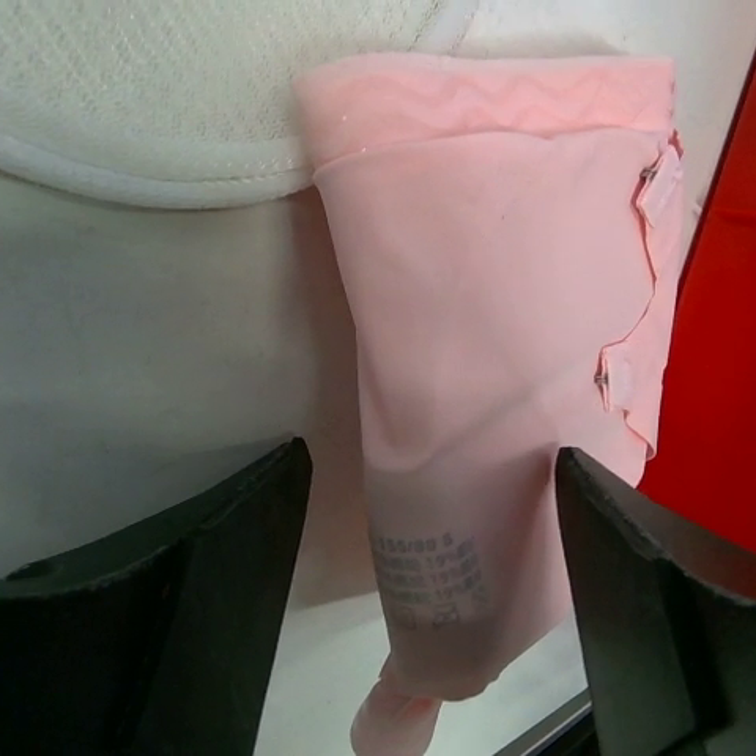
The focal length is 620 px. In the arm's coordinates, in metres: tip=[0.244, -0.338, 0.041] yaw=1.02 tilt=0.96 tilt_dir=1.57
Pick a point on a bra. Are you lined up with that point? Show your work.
Bra: at (489, 284)
Going straight down, the gripper lands at: (429, 455)
Gap right in the picture ≈ 0.003 m
Gap up in the picture ≈ 0.044 m
Picture right, in the arm's axes = (cos(yaw), sin(yaw)) = (cos(1.02), sin(1.02)) = (0.523, 0.852)
Picture up, in the arm's axes = (-sin(yaw), cos(yaw)) = (-0.852, 0.523)
Move = gap right × picture right + gap up × picture up = 0.003 × (0.523, 0.852) + 0.044 × (-0.852, 0.523) = (-0.036, 0.026) m
Target = tip + move = (0.244, -0.338) + (-0.036, 0.026) = (0.208, -0.312) m
Distance to move = √((-0.036)² + 0.026²) = 0.044 m
Lined up (within 0.02 m)? 0.044 ≥ 0.02, so no
